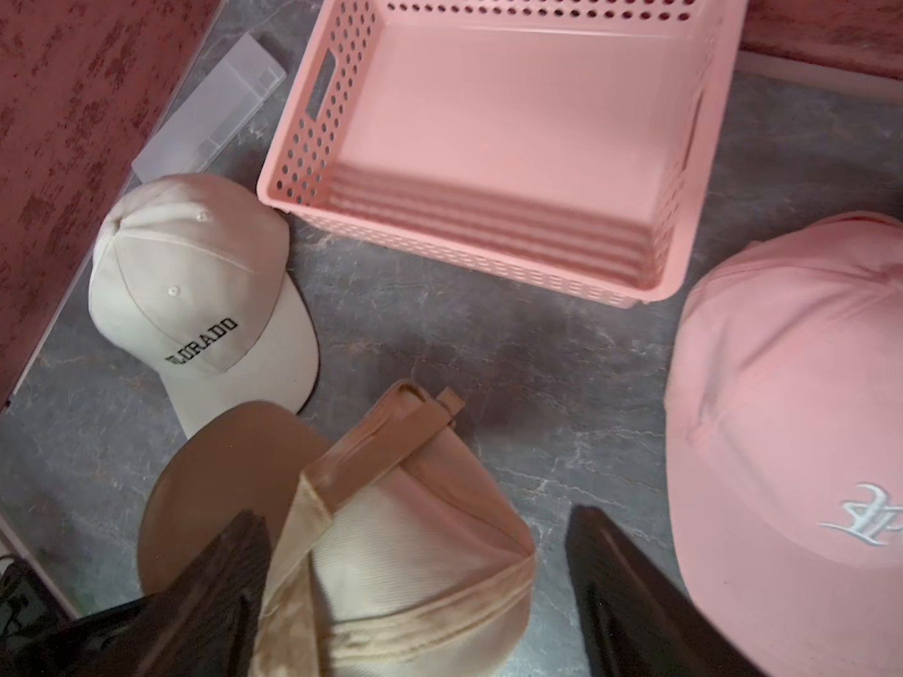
If the arm must approach the tan baseball cap near (197, 303) from the side without crossing over the pink cap near (848, 393) in the image, should it come from the right or left? Answer: left
If the pink cap near (848, 393) had been mistakenly moved to exactly where the tan baseball cap near (197, 303) is, which way would it need to go back in the image, left or right? Answer: right
With focus locked on the pink cap near (848, 393), does the tan baseball cap near (197, 303) sit in front of the focus or behind the focus? Answer: behind the focus
